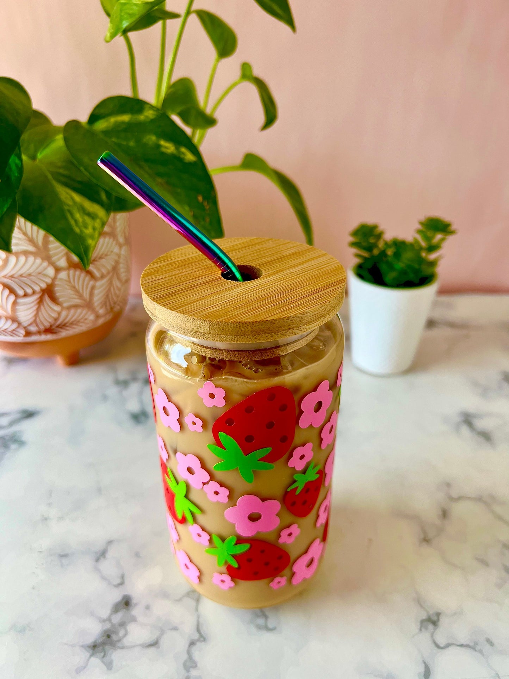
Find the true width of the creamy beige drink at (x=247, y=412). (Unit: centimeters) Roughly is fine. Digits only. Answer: 7
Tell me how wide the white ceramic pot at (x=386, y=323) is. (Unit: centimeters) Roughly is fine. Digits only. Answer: 6
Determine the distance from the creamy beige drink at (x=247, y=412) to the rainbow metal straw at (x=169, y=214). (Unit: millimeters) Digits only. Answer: 75
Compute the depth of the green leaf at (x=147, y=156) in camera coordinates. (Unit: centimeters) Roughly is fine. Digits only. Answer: 33
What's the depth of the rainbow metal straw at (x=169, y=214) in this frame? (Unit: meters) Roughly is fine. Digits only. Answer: 0.25
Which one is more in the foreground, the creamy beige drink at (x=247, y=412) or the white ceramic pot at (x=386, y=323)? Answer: creamy beige drink
